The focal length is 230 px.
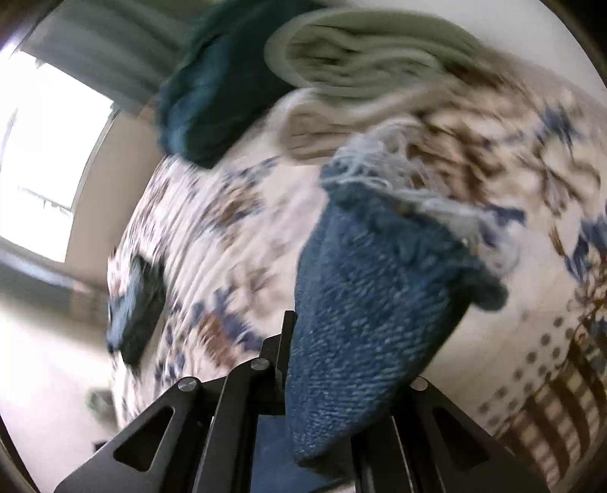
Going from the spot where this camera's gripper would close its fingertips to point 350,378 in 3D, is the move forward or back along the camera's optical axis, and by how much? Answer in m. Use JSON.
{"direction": "back", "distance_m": 0.080}

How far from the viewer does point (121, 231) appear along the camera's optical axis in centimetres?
134.0

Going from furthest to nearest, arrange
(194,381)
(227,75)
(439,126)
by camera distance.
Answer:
(227,75), (439,126), (194,381)

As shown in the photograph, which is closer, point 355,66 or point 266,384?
point 266,384

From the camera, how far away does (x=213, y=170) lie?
0.460 m

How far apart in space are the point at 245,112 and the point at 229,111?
0.038 meters

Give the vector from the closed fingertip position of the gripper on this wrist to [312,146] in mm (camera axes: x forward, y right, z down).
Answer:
(107, 8, -160)

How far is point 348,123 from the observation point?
22.2cm

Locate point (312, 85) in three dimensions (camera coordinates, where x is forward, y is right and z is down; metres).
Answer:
(0.212, 0.010, -0.197)

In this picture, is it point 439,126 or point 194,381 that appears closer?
point 194,381

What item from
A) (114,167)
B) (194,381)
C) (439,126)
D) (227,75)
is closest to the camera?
(194,381)

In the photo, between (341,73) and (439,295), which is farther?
(341,73)

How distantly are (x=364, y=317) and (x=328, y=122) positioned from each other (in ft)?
0.772

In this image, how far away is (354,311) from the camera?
0.053 metres

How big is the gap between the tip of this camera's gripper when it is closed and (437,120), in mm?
234

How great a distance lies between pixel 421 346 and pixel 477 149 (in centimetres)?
20.6

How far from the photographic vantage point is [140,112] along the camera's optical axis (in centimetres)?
94.7

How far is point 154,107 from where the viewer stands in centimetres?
98.7

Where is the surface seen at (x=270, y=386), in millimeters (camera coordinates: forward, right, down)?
(72, -12, 45)

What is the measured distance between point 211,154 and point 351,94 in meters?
0.408

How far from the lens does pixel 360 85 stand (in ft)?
0.668

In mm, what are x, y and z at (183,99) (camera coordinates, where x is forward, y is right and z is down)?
(385, -276, -362)

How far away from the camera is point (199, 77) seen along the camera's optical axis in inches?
14.57

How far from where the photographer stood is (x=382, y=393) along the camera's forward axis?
45 millimetres

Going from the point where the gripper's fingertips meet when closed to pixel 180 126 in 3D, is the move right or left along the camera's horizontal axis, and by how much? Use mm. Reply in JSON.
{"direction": "left", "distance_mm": 295}

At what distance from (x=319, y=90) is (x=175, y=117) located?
40.4 centimetres

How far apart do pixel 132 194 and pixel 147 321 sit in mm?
1321
